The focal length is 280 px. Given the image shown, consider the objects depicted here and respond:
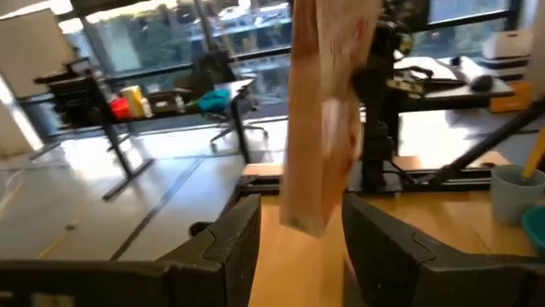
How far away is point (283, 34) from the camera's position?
320.3 cm

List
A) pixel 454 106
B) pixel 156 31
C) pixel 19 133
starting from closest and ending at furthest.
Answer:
pixel 454 106 → pixel 156 31 → pixel 19 133

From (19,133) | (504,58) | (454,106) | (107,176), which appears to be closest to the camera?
(454,106)

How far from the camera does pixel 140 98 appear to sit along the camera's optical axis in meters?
2.081

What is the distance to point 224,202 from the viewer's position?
88.84 inches

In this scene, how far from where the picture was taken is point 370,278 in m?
0.081

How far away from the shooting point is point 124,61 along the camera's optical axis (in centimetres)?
361.9

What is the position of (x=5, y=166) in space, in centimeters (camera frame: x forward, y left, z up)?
(381.4, 376.7, -14.3)

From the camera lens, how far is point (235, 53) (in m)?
3.383

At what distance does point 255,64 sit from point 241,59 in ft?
0.624

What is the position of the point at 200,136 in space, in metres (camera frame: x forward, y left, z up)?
(3.650, 0.987, 0.259)

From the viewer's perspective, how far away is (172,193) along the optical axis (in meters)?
2.521

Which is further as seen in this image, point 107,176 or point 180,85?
point 107,176

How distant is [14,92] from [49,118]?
48.0cm

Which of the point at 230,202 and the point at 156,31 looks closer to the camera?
the point at 230,202

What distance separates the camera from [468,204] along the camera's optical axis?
610mm

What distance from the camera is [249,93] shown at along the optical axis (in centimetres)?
242.7

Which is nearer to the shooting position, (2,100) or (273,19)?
(273,19)

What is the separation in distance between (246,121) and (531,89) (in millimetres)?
3011

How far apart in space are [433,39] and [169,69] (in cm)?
315.7

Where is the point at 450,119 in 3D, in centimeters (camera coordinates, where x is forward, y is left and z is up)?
(282.1, -180.5, 37.7)

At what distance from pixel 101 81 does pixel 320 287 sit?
7.362 ft

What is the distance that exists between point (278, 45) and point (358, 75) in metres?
3.168
